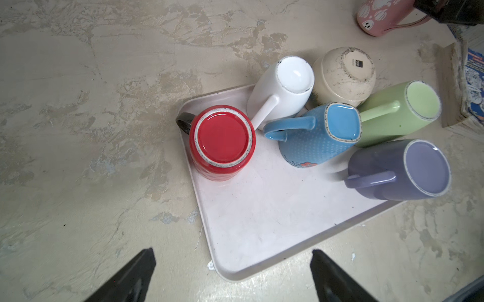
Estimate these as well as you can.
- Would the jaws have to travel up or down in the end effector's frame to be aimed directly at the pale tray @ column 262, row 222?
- Down.
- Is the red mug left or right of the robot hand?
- Left.
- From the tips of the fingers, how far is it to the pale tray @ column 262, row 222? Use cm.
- About 18.5 cm.
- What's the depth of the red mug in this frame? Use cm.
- About 19.0 cm.
